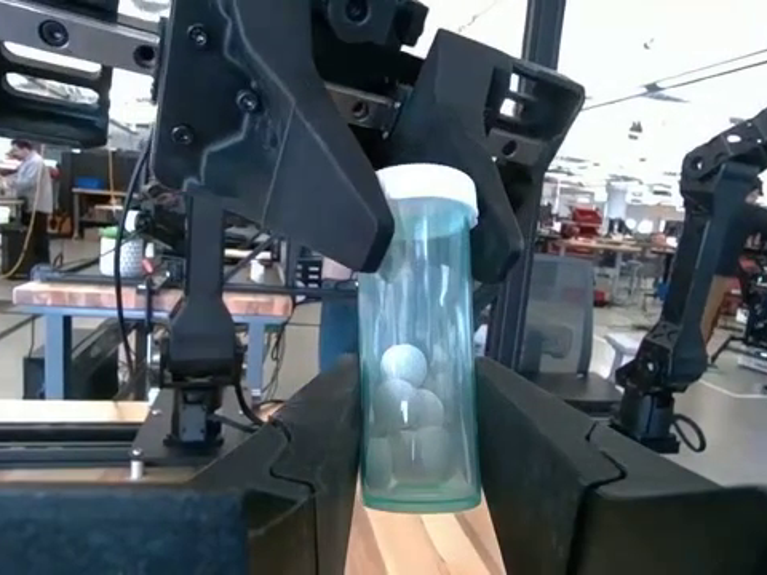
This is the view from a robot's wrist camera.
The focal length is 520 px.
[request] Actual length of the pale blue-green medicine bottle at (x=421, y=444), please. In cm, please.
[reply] Roughly 6 centimeters
